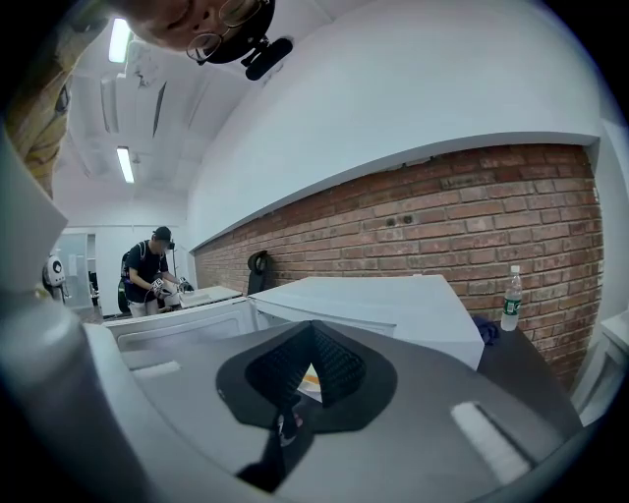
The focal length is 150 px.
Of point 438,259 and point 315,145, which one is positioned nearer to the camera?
point 438,259

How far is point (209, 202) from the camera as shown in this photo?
1705 mm

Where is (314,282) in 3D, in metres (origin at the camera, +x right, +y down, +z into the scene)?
(0.001, 0.110, 0.470)

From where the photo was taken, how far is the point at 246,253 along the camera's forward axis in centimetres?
136.0

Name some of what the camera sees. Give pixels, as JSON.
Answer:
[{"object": "person", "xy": [149, 271]}]

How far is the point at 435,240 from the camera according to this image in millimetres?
481

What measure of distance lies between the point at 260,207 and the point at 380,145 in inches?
30.44

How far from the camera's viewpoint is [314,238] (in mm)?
848

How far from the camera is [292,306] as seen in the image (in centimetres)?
27.5

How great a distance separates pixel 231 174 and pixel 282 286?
1.363 meters

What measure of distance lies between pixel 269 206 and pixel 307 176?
0.350 meters

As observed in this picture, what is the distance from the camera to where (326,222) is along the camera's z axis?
2.591 ft

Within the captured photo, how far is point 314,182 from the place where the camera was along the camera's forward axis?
2.159 ft

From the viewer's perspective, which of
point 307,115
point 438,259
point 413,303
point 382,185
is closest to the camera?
point 413,303

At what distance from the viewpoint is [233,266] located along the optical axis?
5.170 ft

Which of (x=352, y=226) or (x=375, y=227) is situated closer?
(x=375, y=227)

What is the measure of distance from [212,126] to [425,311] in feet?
9.519

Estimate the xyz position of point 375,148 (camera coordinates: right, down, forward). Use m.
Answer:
(0.237, -0.380, 0.478)
